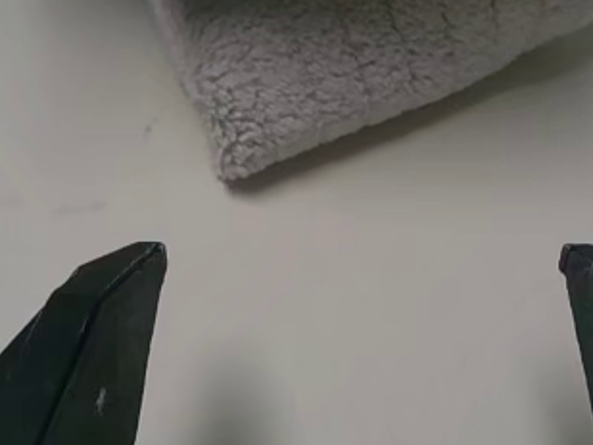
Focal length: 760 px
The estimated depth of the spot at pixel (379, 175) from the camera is 19.3 cm.
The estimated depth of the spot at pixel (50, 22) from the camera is 20.6 cm.
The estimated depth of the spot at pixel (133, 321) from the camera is 10.9 cm.
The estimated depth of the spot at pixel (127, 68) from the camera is 20.1 cm.
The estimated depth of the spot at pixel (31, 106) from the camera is 19.2 cm.
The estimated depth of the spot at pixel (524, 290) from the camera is 18.2 cm.
